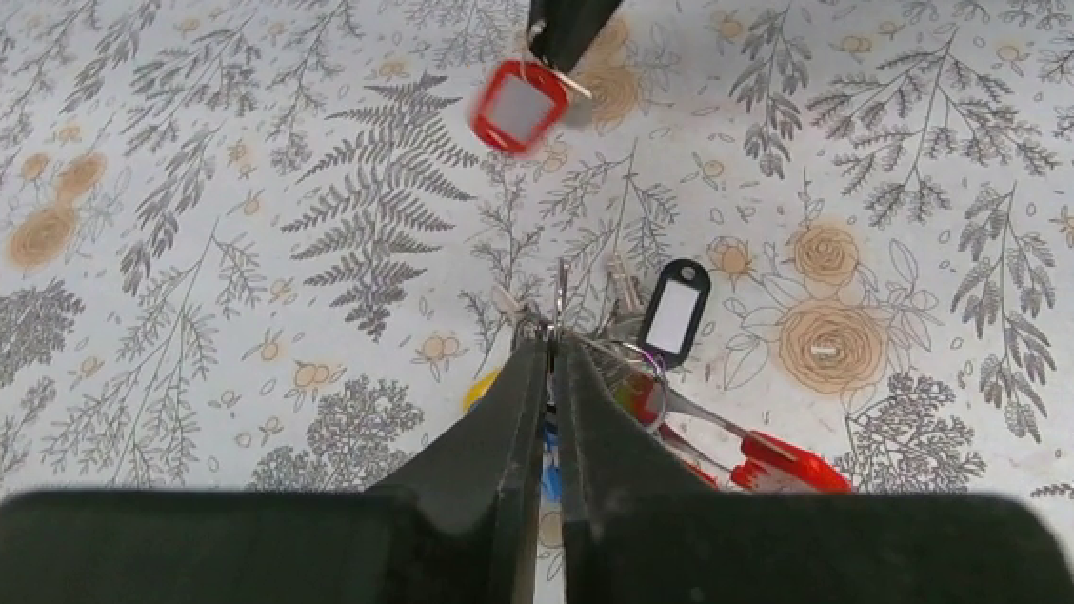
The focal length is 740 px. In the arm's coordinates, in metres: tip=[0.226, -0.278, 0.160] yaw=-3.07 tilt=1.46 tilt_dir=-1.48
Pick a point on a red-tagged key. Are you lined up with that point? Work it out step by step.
Red-tagged key: at (518, 109)
Where the gripper would land if lowered vertically: (632, 527)
Offset right in the image ≈ -0.007 m
Offset up in the image ≈ 0.065 m
Image right, in the arm's axes = (cos(yaw), sin(yaw)) = (cos(-3.07), sin(-3.07)) = (-0.997, -0.072)
Image up, in the arm's axes = (-sin(yaw), cos(yaw)) = (0.072, -0.997)
Move = offset right × image right + offset up × image up = -0.007 × (-0.997, -0.072) + 0.065 × (0.072, -0.997) = (0.012, -0.064) m
New position = tip + move = (0.226, -0.278) + (0.012, -0.064) = (0.238, -0.342) m
Distance to move = √(0.012² + (-0.064)²) = 0.065 m
Lined up (within 0.02 m)? 0.065 ≥ 0.02, so no
